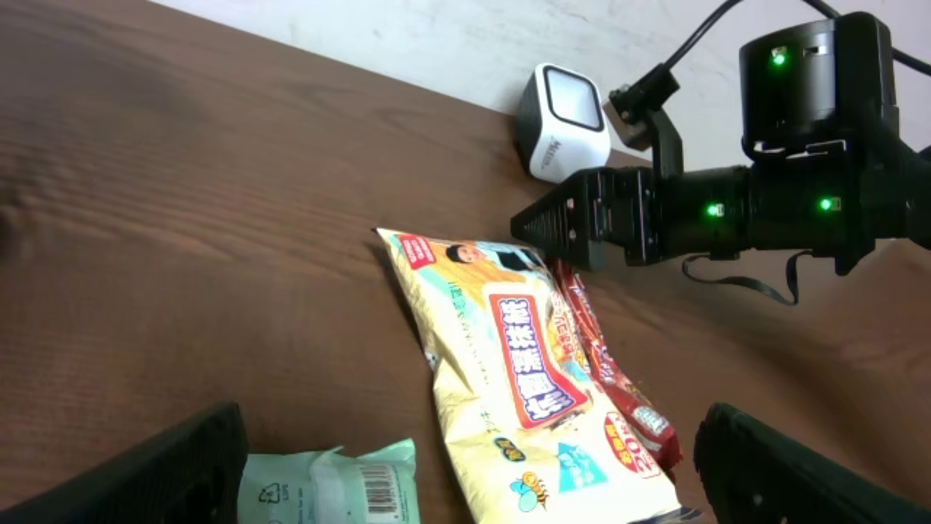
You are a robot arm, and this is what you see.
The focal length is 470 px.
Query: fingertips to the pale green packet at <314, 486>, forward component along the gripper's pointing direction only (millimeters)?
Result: 61 millimeters.
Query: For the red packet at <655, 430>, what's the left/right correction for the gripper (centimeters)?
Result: Right by 11.0 centimeters.
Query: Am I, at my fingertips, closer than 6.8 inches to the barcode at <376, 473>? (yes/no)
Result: Yes.
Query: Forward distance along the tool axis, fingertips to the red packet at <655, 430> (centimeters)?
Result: 13.5 centimeters.
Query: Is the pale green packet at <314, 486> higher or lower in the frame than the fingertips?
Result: Lower.
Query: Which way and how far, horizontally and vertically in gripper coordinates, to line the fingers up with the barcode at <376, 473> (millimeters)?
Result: Left by 40 millimeters and down by 103 millimeters.
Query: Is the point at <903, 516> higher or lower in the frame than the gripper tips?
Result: Lower.
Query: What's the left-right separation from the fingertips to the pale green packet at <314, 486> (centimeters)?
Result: Left by 6.2 centimeters.
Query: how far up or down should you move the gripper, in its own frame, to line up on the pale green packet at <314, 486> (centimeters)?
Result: Down by 9.4 centimeters.
